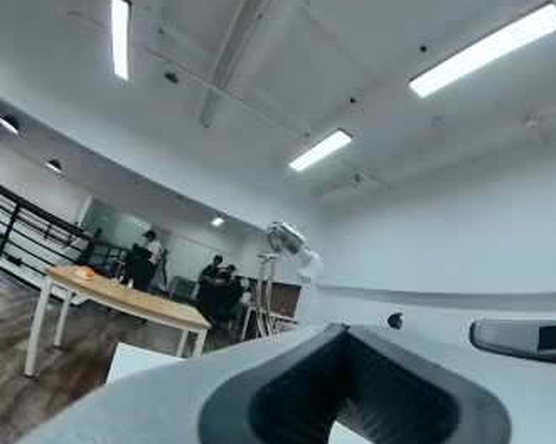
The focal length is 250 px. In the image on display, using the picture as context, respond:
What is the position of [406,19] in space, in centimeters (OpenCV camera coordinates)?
(102.3, -176.2, 158.7)

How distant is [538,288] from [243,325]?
18.051 feet

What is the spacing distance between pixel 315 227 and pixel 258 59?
3.131 m

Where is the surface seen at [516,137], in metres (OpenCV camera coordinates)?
(2.444, -0.875, 1.805)

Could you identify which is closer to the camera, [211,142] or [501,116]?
[501,116]

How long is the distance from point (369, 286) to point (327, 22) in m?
3.256

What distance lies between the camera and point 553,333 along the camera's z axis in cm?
11.8

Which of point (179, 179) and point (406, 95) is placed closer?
point (406, 95)

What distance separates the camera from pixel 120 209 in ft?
17.138

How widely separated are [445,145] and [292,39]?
212.0cm

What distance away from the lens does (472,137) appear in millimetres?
2100

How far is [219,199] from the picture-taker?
423.3 centimetres

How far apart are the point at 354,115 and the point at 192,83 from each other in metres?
2.409

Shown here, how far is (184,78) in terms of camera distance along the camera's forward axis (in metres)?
3.406

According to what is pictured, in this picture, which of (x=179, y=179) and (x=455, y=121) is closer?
(x=455, y=121)

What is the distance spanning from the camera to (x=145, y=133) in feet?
12.682

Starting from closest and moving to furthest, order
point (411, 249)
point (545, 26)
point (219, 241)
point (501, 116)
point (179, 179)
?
point (545, 26) < point (501, 116) < point (411, 249) < point (179, 179) < point (219, 241)

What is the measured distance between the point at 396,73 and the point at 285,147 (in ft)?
7.424

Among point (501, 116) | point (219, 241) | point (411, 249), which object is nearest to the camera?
point (501, 116)

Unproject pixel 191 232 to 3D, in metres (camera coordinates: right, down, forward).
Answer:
(-1.933, 0.253, 5.729)

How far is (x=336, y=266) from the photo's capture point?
13.704 ft

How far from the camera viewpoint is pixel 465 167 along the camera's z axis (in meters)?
2.458

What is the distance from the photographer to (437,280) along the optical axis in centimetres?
241.0
